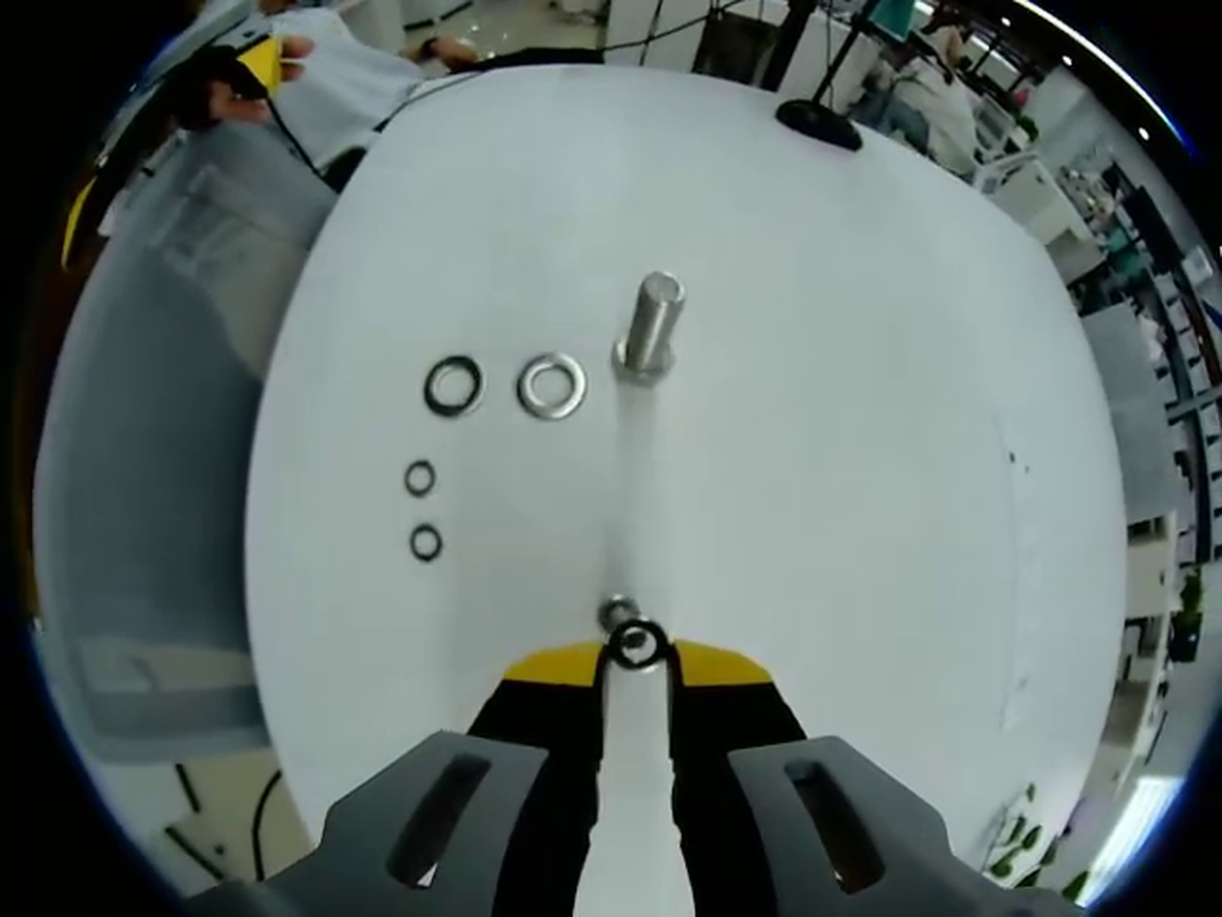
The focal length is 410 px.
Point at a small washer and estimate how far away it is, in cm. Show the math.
Location: (554, 362)
Edges: (518, 386), (585, 386)
Size in pixels = 585 − 518 = 67 px
True size ≈ 3.4 cm
Depth = focal length × true size ÷ size in pixels = 410 × 3.4 ÷ 67 = 20.8 cm
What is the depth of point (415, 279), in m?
0.209
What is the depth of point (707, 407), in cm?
21.0
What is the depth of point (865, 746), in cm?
17.9
